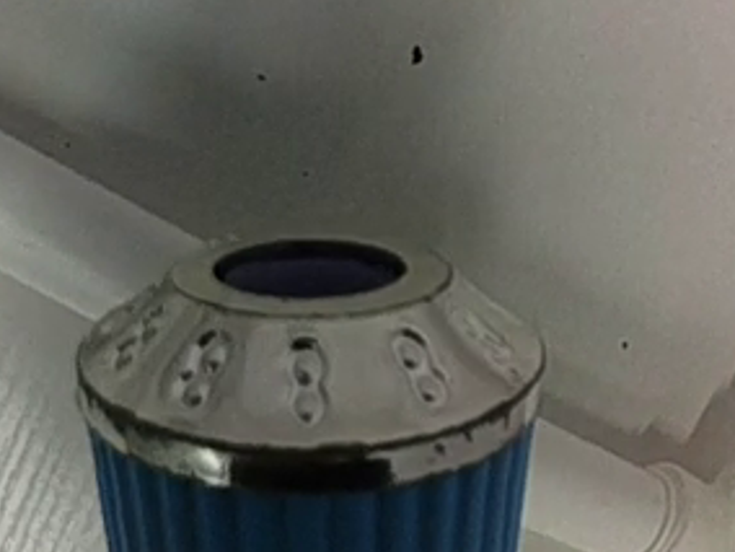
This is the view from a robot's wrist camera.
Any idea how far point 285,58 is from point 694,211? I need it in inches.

Around 4.7 in.

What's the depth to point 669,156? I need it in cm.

Somewhere near 23.3 cm.

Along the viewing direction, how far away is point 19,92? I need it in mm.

About 187 mm.

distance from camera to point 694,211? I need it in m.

It's about 0.236 m away.

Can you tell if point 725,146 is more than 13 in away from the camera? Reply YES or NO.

NO

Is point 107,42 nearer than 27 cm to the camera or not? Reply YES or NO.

YES

